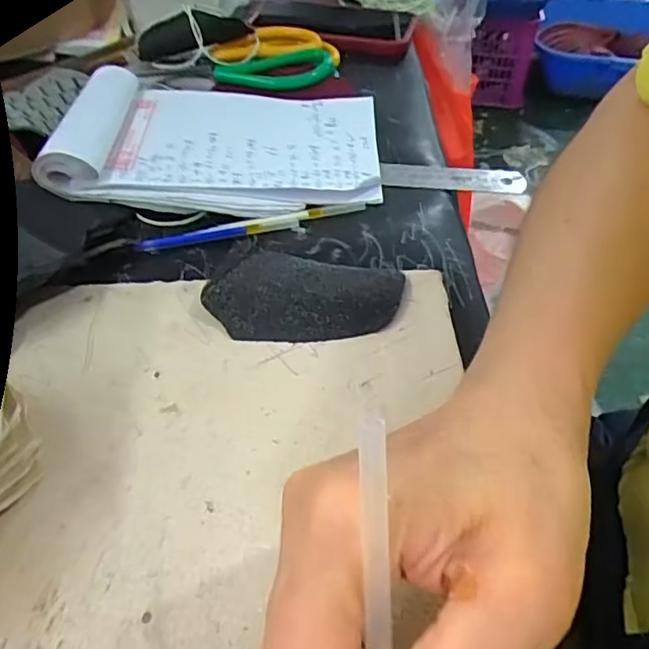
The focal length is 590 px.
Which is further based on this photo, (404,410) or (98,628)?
(404,410)

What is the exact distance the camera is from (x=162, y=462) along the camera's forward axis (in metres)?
0.253

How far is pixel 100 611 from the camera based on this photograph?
8.40 inches

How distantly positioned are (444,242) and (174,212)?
182mm

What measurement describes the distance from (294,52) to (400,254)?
26.5cm

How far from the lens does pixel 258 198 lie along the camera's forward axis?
1.320 feet

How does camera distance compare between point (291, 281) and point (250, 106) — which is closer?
point (291, 281)

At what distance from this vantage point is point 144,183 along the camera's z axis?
1.305 feet

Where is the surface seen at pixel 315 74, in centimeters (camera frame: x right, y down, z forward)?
(-0.8, -21.6, 51.1)

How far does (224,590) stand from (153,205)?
10.50 inches

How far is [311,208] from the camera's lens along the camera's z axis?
1.324 feet

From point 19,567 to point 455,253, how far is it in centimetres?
28.6

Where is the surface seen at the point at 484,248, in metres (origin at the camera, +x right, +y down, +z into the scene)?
(0.265, -0.126, 0.980)

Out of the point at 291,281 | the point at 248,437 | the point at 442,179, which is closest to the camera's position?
the point at 248,437

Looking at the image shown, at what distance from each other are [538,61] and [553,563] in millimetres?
2343

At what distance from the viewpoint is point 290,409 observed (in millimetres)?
270

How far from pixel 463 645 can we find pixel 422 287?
216mm

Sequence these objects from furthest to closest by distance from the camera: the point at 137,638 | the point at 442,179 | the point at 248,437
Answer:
the point at 442,179 → the point at 248,437 → the point at 137,638

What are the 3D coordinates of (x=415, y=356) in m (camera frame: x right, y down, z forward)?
(0.044, 0.016, 0.289)

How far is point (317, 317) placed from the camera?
0.982 ft

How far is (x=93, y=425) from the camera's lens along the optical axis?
0.264 meters

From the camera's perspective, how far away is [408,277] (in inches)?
12.78

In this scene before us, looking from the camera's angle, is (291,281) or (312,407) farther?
(291,281)
